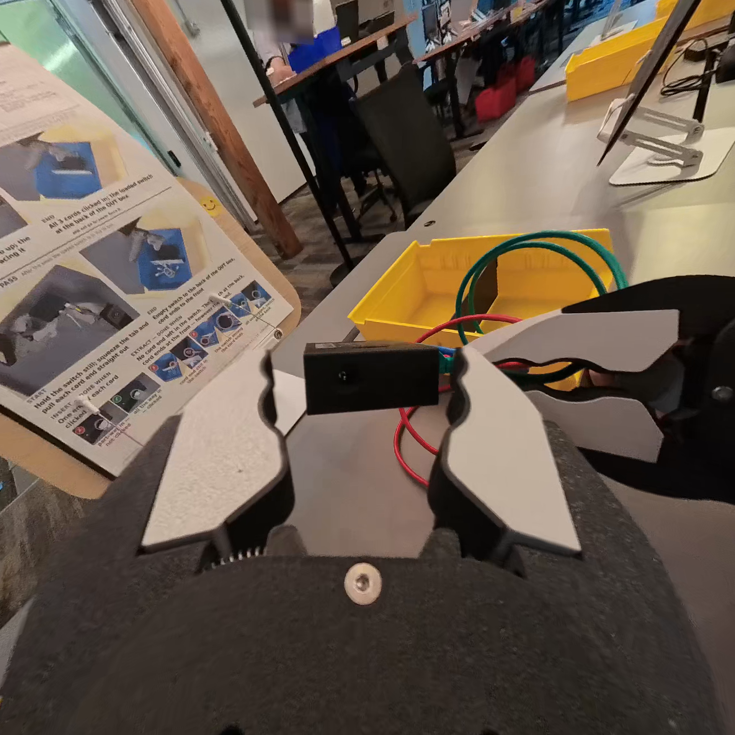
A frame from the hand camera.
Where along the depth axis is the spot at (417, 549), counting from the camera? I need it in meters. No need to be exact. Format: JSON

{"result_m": 0.31}

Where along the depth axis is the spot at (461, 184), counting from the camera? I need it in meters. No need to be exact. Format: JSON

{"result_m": 1.01}

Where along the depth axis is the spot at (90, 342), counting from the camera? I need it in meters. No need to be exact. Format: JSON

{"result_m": 0.32}

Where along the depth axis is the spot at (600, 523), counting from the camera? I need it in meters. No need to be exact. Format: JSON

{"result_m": 0.06}

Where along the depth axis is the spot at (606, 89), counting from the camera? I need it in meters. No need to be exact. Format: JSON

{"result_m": 1.09}

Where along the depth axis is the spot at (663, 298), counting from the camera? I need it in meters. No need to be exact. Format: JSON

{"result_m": 0.13}

